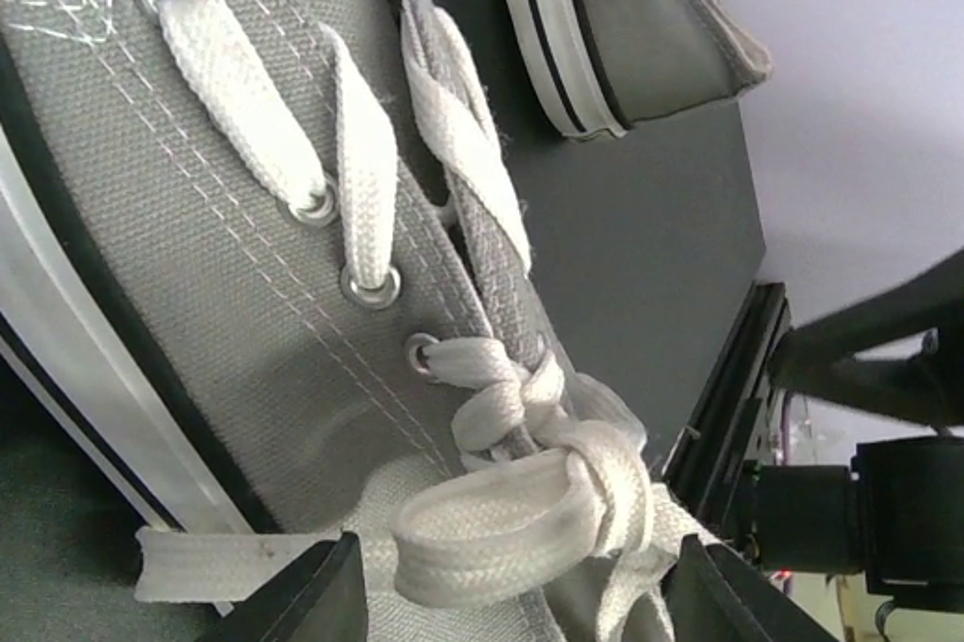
- lateral offset of the shoe at (628, 36) from the gripper fingers? Round it.
- Right 3 centimetres
- Should the gripper go up or down in the onboard camera view so it's aimed squarely at the shoe at (628, 36)?
- Up
